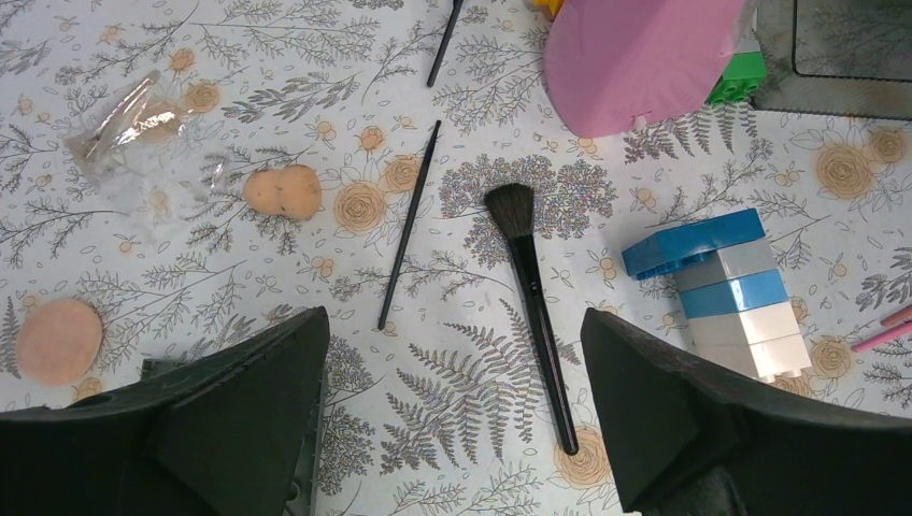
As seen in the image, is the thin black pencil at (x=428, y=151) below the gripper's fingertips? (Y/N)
N
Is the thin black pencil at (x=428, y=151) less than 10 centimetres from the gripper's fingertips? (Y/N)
N
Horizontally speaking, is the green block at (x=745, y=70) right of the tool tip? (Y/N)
Y
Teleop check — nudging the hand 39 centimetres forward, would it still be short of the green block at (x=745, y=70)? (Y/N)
N
